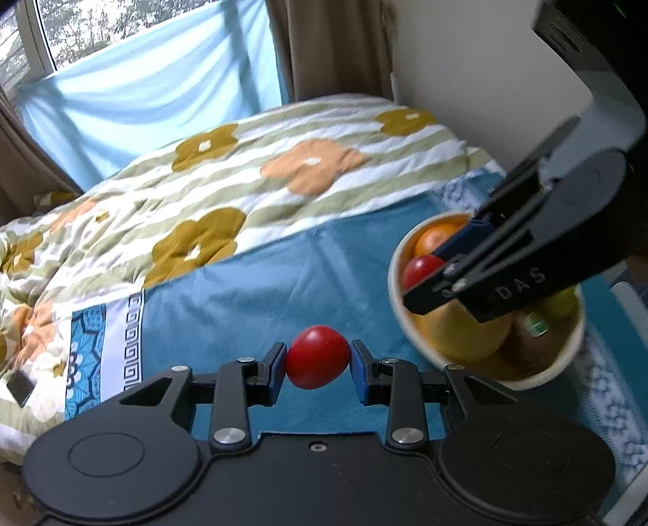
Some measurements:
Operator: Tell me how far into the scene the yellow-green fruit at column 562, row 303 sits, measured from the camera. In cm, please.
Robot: That's 20.3 cm.
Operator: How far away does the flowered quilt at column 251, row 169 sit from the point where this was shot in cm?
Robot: The depth is 82.7 cm.
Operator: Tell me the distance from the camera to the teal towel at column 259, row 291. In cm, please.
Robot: About 31.5 cm.
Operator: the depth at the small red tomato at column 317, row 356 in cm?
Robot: Approximately 13.7 cm.
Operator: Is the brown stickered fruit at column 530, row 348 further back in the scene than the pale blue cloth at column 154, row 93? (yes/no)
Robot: No.
